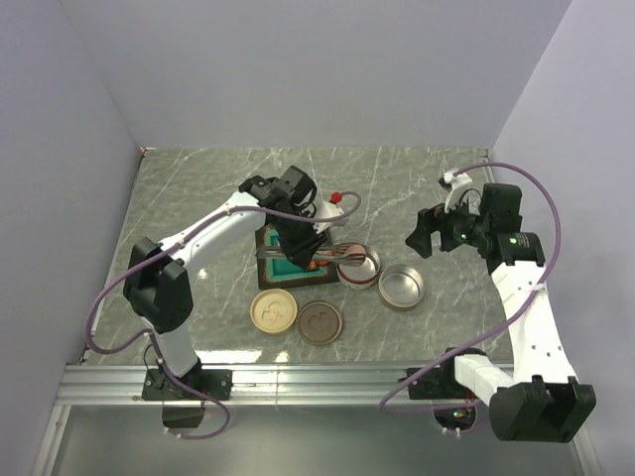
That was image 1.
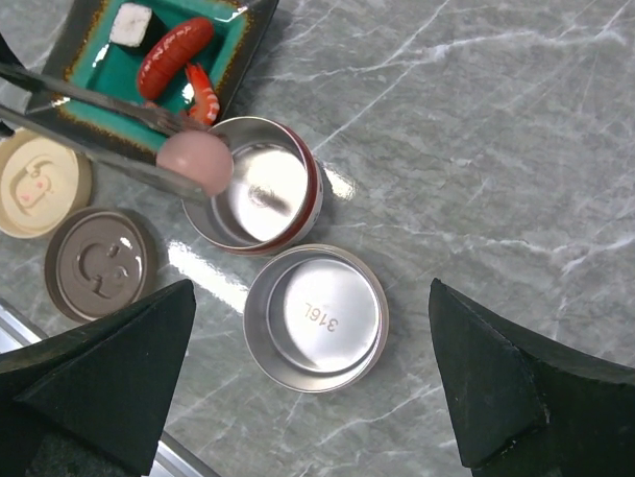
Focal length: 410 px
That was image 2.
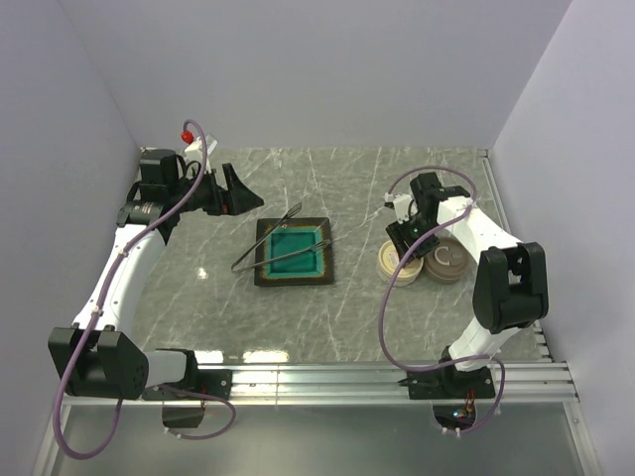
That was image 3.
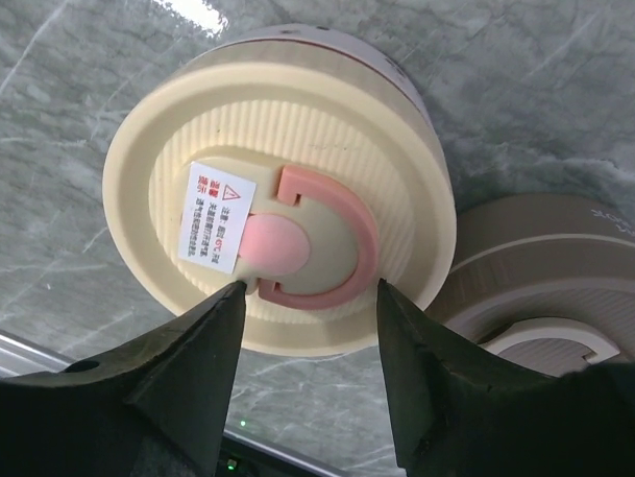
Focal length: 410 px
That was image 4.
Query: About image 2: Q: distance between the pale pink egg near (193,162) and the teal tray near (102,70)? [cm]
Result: Close to 24.4 centimetres.
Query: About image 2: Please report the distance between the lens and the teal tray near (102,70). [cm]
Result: About 42.3 centimetres.
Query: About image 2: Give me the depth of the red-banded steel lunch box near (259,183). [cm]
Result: I'd say 38.1 centimetres.
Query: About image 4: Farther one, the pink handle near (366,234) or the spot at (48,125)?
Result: The spot at (48,125) is further.
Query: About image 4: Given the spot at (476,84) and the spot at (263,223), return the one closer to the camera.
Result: The spot at (263,223) is closer to the camera.
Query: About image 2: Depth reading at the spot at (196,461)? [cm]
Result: Close to 37.8 centimetres.
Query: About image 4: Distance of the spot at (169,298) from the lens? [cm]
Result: Its depth is about 15.7 centimetres.
